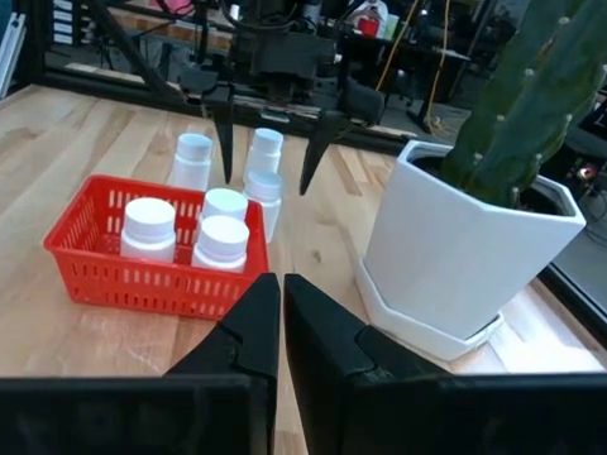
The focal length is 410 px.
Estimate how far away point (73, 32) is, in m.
0.702
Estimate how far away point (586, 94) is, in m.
0.255
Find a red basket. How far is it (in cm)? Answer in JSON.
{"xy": [110, 279], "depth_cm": 29.3}
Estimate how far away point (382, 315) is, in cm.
34.4
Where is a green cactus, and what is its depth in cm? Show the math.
Pixel: (572, 42)
Opposite edges: (501, 56), (584, 113)
Size in the image = √((584 - 501)² + (113 - 56)²) = 101 px
Actual size ≈ 6.4 cm
Depth = focal length · actual size / size in the image = 410 · 6.4 / 101 = 26.0 cm
